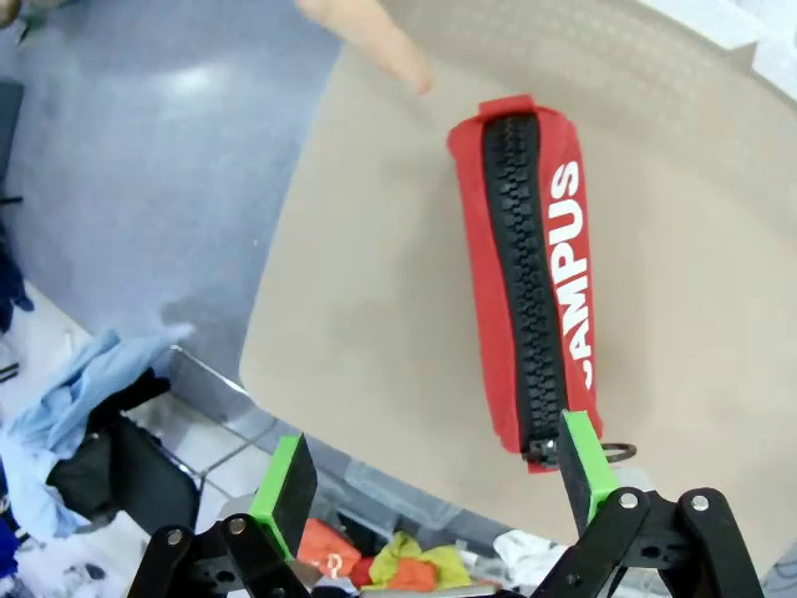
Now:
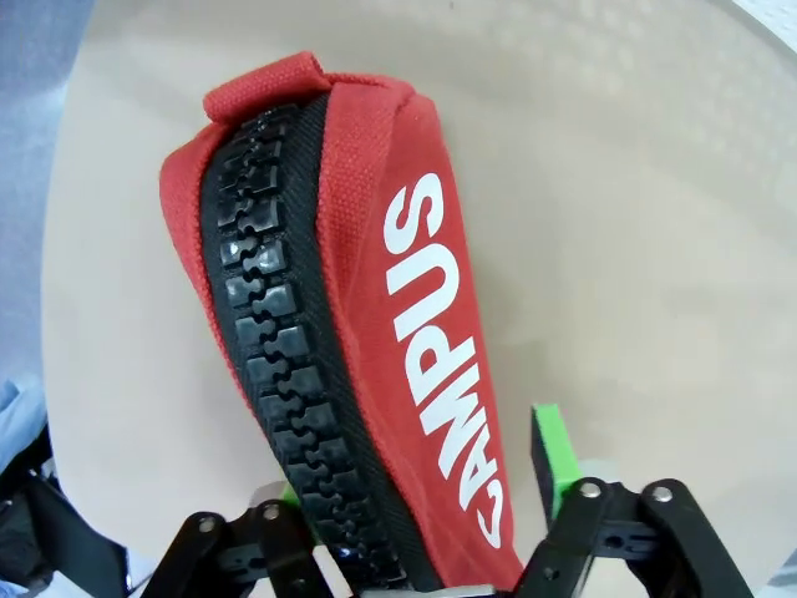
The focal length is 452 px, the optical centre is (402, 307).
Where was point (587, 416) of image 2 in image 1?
[649, 338]
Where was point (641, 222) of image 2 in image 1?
[690, 211]
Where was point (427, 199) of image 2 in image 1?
[571, 175]
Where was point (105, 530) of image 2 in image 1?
[268, 405]
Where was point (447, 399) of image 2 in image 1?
[569, 290]
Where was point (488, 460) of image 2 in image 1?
[586, 344]
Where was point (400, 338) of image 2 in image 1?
[550, 243]
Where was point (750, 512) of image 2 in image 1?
[770, 463]
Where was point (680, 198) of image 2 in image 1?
[715, 200]
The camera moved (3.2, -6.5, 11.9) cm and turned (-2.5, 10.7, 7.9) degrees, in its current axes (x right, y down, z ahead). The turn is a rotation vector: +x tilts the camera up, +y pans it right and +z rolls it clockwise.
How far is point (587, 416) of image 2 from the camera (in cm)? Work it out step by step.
Same point in image 1: (649, 338)
Lens distortion: too large to triangulate
Depth: about 20.5 cm
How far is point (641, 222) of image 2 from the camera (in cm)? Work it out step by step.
Same point in image 1: (690, 211)
Lens distortion: too large to triangulate
Depth: about 17.6 cm
